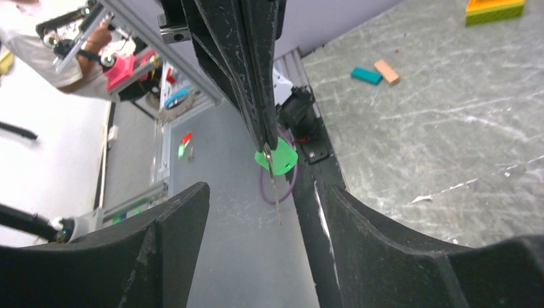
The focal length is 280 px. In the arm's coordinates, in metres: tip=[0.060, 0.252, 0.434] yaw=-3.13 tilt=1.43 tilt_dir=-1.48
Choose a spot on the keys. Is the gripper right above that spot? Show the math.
Keys: pixel (275, 158)
Where the gripper would land: (392, 275)
Gap right in the image ≈ -0.001 m
Gap up in the image ≈ 0.024 m
Image right, in the arm's axes = (cos(yaw), sin(yaw)) = (cos(-3.13), sin(-3.13)) = (-1.000, -0.012)
Image up, in the arm's axes = (-sin(yaw), cos(yaw)) = (0.012, -1.000)
Move = gap right * image right + gap up * image up = -0.001 * (-1.000, -0.012) + 0.024 * (0.012, -1.000) = (0.001, -0.024) m
New position = tip + move = (0.060, 0.252) + (0.001, -0.024) = (0.061, 0.228) m
Length of the move = sqrt(0.001^2 + (-0.024)^2) = 0.024 m
Lined up (within 0.02 m)? 0.024 >= 0.02, so no
